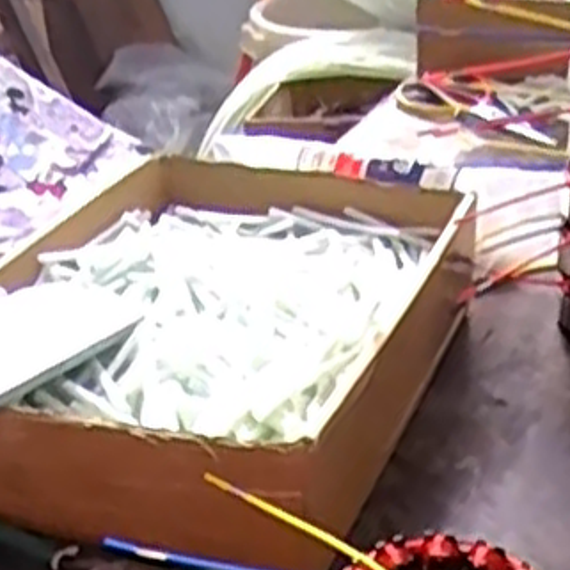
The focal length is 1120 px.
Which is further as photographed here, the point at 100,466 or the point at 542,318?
the point at 542,318

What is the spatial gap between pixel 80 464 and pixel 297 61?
1.044m

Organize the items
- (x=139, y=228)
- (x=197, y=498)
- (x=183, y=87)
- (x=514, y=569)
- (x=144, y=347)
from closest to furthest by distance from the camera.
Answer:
1. (x=514, y=569)
2. (x=197, y=498)
3. (x=144, y=347)
4. (x=139, y=228)
5. (x=183, y=87)

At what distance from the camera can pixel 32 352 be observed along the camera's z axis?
648 millimetres

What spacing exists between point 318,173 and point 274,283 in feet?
0.442

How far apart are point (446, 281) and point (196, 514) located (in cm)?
22.4

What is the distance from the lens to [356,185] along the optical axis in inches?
30.20

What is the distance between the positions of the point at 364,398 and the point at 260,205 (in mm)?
267

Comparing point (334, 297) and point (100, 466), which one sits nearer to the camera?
point (100, 466)

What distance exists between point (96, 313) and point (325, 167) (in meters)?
0.208

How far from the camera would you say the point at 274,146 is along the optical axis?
31.85 inches

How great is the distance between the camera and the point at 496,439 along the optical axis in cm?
63.5

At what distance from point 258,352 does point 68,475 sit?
0.127 meters

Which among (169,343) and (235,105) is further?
(235,105)

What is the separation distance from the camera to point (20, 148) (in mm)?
1359

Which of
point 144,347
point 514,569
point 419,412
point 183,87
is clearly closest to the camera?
point 514,569

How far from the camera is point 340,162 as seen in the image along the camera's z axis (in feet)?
2.564

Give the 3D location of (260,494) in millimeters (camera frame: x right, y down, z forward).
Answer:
(-11, 94, 495)

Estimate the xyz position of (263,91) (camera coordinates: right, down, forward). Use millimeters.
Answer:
(-28, -254, 1494)

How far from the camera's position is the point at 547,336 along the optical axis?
737mm

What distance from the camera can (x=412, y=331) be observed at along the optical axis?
23.69 inches

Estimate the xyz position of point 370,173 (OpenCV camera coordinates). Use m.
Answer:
(0.058, -0.076, 0.768)

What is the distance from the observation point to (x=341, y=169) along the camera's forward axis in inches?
30.68
